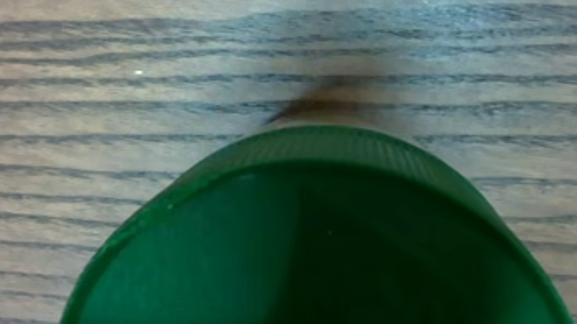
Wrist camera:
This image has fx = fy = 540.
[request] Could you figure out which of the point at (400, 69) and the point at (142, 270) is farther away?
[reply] the point at (400, 69)
